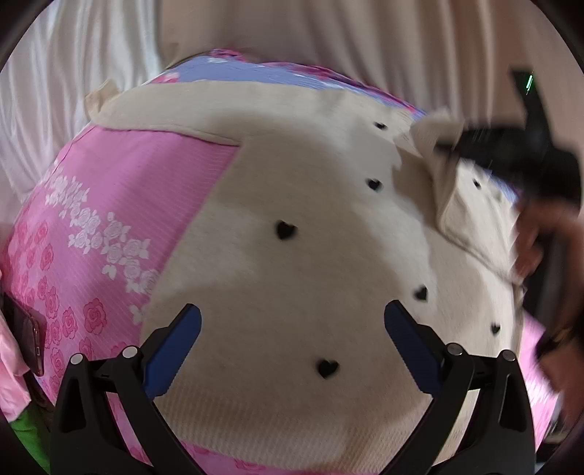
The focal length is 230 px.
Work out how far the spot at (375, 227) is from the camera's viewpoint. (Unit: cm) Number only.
24.1
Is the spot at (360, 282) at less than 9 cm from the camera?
no
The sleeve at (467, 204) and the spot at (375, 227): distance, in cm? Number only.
21.1
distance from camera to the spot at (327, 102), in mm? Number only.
318
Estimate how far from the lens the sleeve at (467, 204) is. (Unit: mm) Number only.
286
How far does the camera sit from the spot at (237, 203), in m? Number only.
0.231
